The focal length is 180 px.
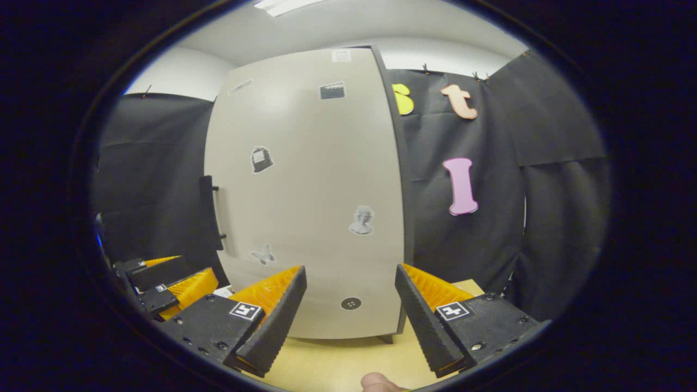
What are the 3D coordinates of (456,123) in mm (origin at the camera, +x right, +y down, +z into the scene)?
(494, -405, 632)

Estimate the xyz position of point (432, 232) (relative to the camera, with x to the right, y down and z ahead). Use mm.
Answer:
(344, 153, 666)

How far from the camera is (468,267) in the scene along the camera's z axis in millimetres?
605

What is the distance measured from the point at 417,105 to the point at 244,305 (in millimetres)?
947

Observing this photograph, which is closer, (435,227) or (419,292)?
(419,292)

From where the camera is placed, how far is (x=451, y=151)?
25.42 inches

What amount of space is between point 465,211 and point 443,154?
294 mm

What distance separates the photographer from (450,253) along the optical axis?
2.096ft

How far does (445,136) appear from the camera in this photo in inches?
25.63

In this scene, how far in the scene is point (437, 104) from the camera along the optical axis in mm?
658

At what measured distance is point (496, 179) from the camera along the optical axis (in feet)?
1.852

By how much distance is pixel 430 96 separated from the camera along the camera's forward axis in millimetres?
669

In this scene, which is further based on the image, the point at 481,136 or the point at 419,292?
the point at 481,136

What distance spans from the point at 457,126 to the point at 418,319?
2.826 feet

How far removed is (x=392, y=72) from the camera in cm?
71.0

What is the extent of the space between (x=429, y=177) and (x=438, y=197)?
0.338 ft

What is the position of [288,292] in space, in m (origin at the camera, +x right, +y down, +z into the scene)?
(-0.041, 0.070, 0.097)

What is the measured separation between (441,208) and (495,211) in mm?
274

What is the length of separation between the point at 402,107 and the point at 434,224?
2.085 feet

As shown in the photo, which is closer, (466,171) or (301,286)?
(301,286)

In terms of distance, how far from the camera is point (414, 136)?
27.90 inches
